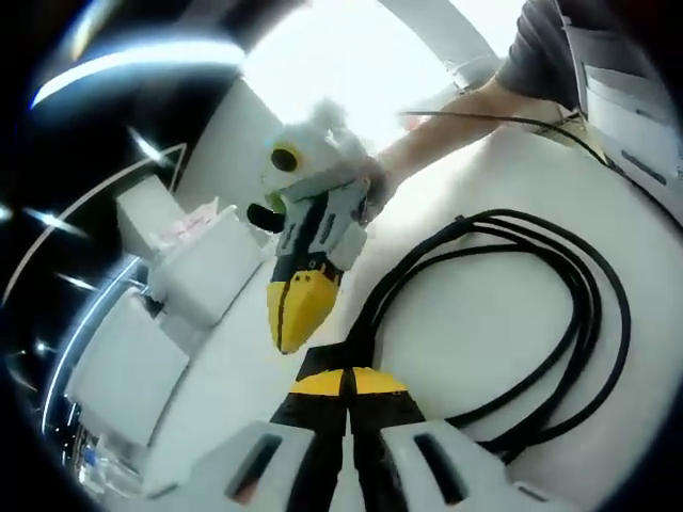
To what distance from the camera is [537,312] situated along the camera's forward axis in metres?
0.08

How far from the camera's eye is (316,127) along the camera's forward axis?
13.9cm

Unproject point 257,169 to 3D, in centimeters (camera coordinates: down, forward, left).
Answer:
(-119.1, 259.6, 120.0)

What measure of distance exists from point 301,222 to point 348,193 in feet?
0.15

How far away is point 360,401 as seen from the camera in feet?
0.24

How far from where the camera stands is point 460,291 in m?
0.13

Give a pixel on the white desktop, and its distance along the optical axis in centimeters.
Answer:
[470,352], 9.6 centimeters

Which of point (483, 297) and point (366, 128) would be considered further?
point (366, 128)

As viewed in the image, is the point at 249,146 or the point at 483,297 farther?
the point at 249,146

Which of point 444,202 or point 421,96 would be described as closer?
point 444,202

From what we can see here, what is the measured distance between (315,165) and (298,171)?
15 mm

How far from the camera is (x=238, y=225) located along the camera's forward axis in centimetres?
74.7

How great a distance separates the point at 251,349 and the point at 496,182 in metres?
0.37

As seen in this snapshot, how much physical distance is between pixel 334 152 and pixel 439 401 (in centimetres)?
16.7

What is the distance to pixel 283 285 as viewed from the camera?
15.6cm

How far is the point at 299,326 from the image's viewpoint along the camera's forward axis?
13.1 cm

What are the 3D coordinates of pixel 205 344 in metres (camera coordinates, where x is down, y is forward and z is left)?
(0.246, 0.530, 0.424)

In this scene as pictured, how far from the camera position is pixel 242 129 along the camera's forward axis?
7.523 feet

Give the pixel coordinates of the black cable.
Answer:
(582,320)
